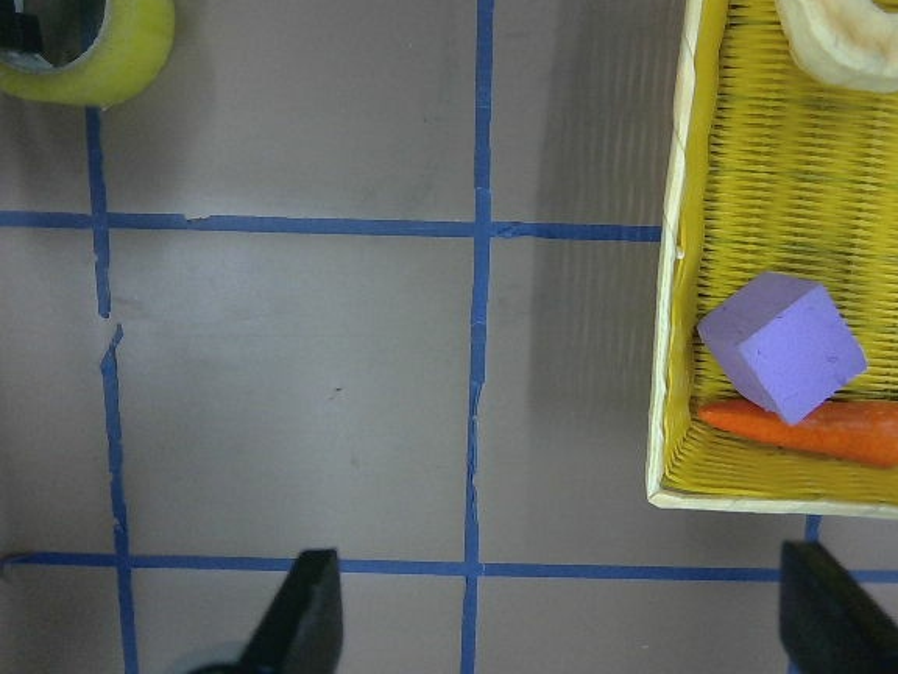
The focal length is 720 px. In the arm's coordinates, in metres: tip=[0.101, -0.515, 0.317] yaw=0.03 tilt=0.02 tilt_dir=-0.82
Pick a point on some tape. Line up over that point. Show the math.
Tape: pixel (127, 53)
Where the gripper would land: (517, 329)
Gap right in the image ≈ -0.222 m
Gap up in the image ≈ 0.173 m
Image right, in the arm's axes = (cos(yaw), sin(yaw)) = (cos(0.03), sin(0.03)) = (1.000, 0.030)
Image up, in the arm's axes = (-sin(yaw), cos(yaw)) = (-0.030, 1.000)
Move = gap right × image right + gap up × image up = -0.222 × (1.000, 0.030) + 0.173 × (-0.030, 1.000) = (-0.227, 0.166) m
Target = tip + move = (0.101, -0.515) + (-0.227, 0.166) = (-0.126, -0.349) m
Distance to move = √((-0.227)² + 0.166²) = 0.281 m
Lined up already (within 0.02 m)? 0.281 ≥ 0.02, so no
